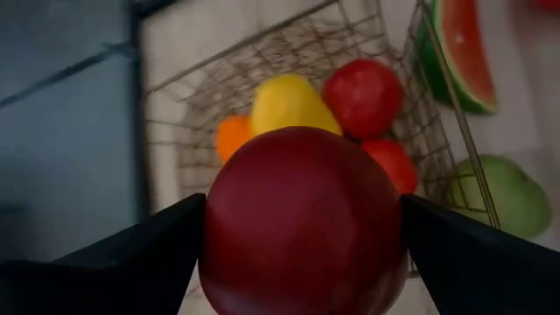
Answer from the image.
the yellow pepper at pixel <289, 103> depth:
0.240 m
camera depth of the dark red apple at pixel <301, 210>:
0.083 m
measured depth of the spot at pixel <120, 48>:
0.505 m
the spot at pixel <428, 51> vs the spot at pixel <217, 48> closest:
the spot at pixel <428, 51>
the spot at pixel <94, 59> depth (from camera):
0.535 m
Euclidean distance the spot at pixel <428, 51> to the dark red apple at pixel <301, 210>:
0.279 m
